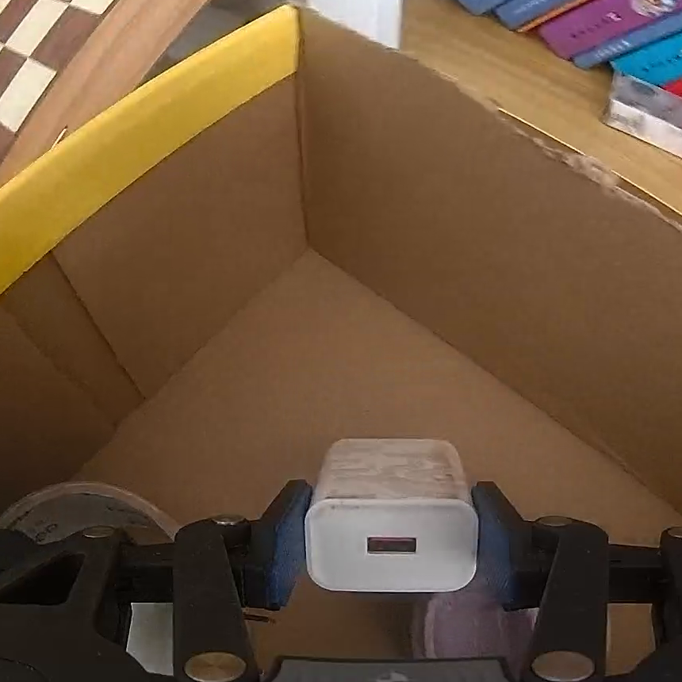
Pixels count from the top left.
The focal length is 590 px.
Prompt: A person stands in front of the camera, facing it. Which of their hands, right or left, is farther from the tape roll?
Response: left

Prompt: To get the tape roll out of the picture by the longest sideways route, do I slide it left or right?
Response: right

